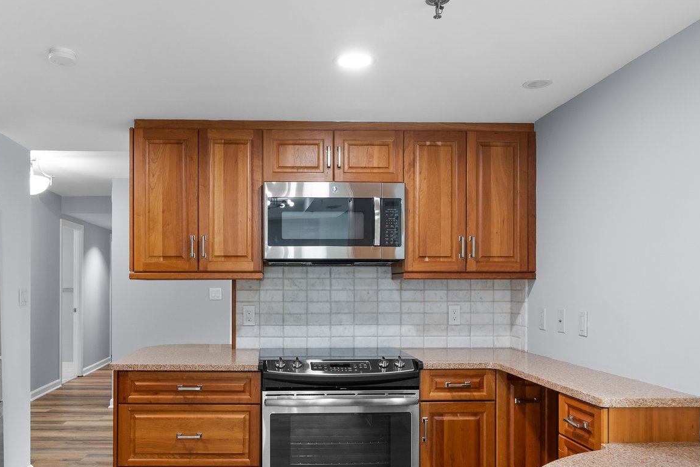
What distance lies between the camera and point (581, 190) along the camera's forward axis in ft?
10.2

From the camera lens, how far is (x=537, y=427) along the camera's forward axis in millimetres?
3128

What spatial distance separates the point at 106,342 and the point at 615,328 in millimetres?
7828

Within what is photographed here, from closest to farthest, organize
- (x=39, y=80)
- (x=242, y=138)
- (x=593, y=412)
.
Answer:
1. (x=593, y=412)
2. (x=39, y=80)
3. (x=242, y=138)

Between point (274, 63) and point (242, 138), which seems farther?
point (242, 138)

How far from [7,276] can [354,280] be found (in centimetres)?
206

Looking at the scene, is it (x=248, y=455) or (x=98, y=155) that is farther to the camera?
(x=98, y=155)

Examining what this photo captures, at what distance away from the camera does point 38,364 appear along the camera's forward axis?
639cm

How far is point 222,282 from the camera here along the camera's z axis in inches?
212

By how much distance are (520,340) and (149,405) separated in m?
2.18

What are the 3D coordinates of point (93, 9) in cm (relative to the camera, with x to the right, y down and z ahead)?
(-85, -74, 203)

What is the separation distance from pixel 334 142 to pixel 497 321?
1.49m

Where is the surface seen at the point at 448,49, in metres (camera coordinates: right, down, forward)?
(0.36, -0.70, 2.49)

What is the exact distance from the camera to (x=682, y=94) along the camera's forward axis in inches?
94.2

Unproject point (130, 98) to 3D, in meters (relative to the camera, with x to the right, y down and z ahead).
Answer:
(-1.08, -0.65, 2.97)

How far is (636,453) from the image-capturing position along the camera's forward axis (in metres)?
1.92

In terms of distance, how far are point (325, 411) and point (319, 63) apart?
5.31ft

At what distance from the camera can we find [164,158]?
3311 millimetres

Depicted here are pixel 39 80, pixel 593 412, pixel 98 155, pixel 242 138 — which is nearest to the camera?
pixel 593 412

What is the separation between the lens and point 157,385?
290 cm

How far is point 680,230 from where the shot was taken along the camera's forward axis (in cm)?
236

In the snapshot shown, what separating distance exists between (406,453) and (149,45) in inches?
86.6

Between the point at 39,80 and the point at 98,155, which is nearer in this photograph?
the point at 39,80
